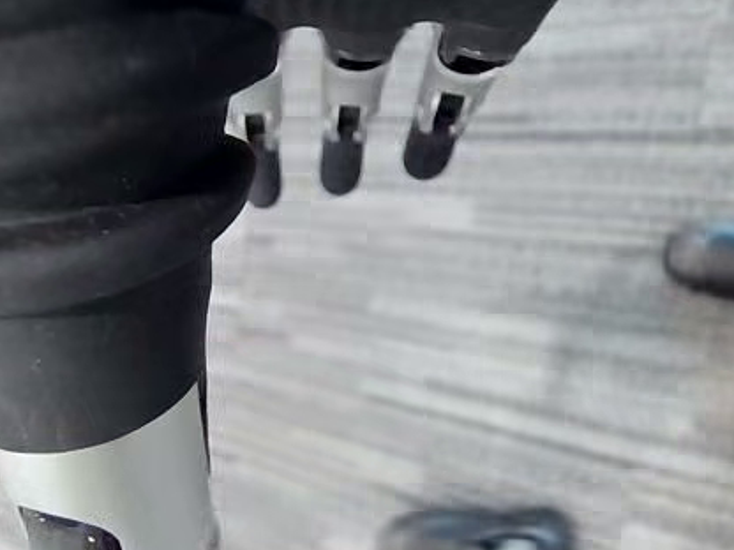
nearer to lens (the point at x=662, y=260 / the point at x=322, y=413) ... point at x=662, y=260
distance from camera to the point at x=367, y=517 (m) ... 0.658
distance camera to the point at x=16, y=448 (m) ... 0.068
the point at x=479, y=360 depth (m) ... 0.607
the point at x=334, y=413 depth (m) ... 0.670
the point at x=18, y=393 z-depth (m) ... 0.063
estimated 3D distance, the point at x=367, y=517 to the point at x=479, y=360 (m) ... 0.236
